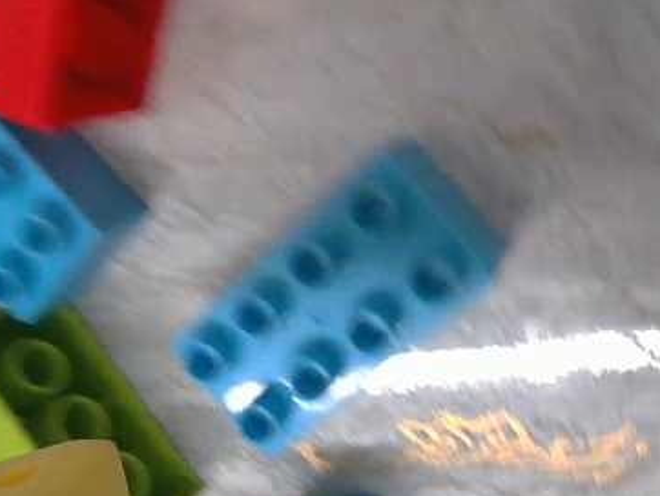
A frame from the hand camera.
fingertips to the blue brick at (345, 309):
0.044 meters
